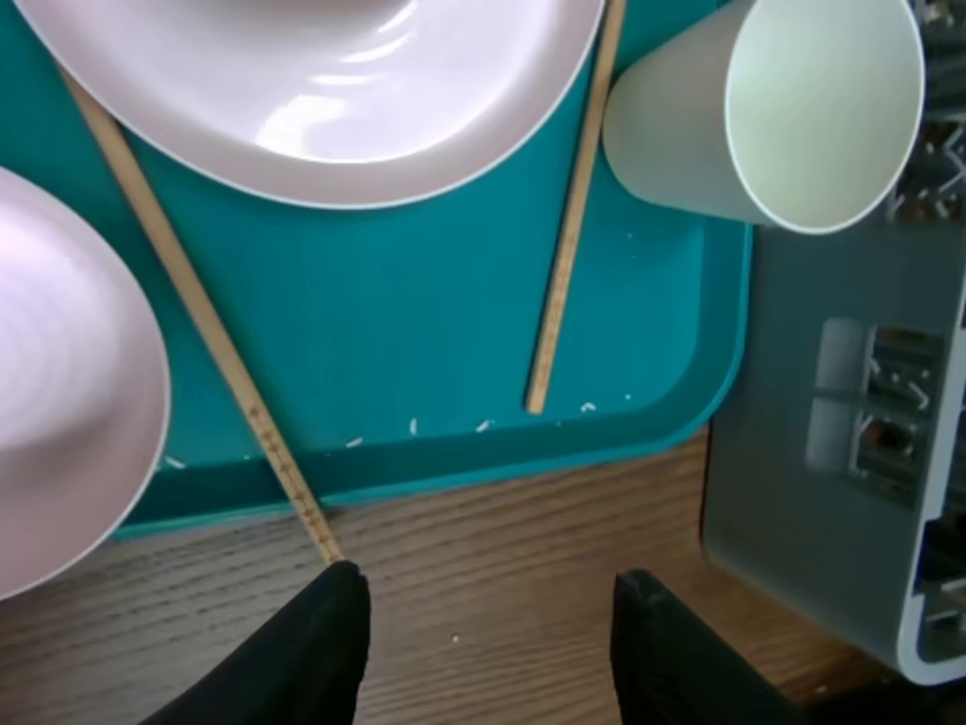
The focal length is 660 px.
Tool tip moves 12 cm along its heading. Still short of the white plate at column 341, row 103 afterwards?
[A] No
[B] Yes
B
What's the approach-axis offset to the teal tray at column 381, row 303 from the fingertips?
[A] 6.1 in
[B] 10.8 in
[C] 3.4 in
A
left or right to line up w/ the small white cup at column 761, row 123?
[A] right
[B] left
A
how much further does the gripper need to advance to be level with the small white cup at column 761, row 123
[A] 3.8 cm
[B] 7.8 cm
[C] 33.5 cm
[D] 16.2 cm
D
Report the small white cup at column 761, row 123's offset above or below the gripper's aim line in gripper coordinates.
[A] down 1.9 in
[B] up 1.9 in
B
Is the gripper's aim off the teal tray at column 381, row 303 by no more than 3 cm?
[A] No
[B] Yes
A
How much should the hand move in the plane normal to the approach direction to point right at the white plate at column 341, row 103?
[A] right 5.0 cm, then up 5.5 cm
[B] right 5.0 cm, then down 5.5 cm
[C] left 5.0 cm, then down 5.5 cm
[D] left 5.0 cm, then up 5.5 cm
D
